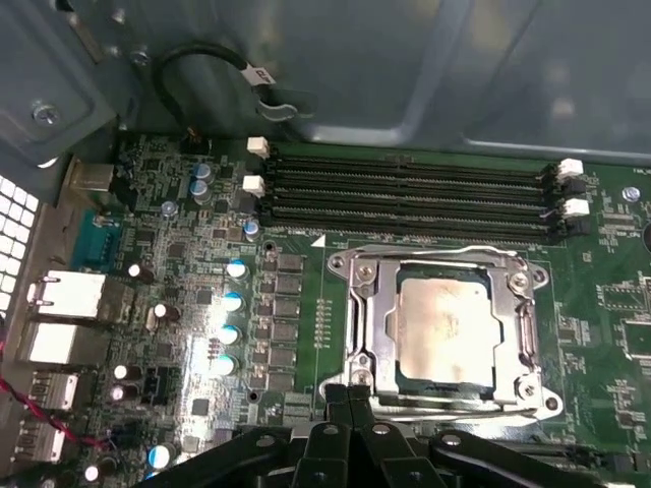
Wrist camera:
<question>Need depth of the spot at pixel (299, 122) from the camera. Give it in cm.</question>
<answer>19.8 cm</answer>
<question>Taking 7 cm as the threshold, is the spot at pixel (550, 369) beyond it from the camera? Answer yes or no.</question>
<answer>yes</answer>
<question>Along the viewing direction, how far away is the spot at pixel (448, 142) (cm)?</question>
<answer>20.1 cm</answer>
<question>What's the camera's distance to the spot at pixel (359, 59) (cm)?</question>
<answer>15.7 cm</answer>
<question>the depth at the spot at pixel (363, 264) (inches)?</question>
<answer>7.1 in</answer>
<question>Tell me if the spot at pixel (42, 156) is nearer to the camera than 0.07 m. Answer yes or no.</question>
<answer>no</answer>
